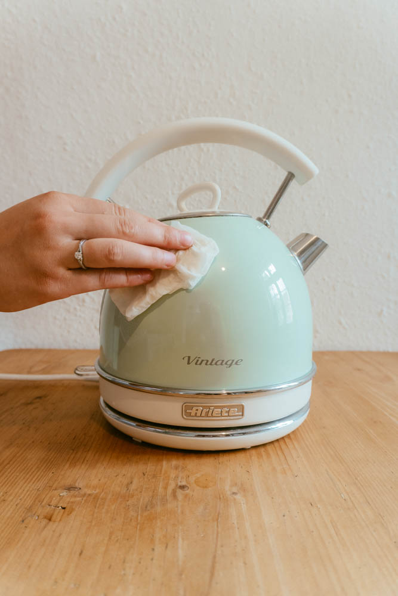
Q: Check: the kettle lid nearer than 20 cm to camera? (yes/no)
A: no
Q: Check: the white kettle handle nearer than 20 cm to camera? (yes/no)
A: no
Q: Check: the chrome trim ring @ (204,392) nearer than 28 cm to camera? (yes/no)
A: no
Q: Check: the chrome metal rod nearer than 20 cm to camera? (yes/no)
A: no
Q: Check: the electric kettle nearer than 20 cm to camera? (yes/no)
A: no
